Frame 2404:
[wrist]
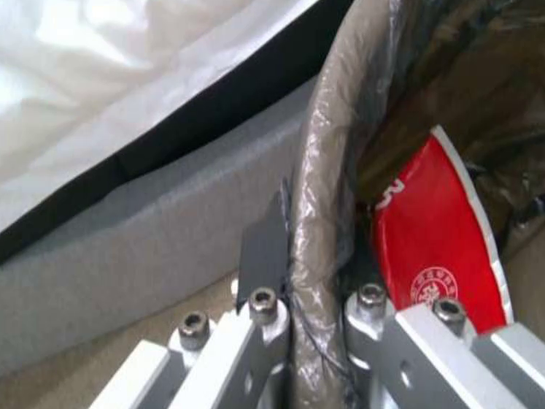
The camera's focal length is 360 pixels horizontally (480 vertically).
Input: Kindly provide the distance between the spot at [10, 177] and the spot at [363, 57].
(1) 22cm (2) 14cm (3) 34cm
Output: (3) 34cm
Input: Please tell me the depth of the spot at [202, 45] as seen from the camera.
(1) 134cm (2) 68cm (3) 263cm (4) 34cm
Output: (4) 34cm
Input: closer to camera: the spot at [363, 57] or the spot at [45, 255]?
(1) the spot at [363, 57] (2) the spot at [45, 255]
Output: (1) the spot at [363, 57]
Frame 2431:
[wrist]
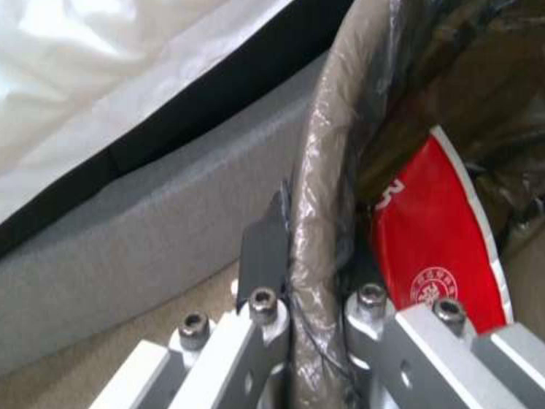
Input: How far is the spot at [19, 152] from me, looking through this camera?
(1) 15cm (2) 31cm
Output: (2) 31cm
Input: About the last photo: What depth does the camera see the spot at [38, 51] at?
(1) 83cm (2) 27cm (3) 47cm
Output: (2) 27cm
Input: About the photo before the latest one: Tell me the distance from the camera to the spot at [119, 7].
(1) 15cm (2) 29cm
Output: (2) 29cm
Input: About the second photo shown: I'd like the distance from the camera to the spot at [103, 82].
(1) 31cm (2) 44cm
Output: (1) 31cm
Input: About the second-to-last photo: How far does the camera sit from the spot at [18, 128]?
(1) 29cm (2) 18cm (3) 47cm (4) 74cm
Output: (1) 29cm
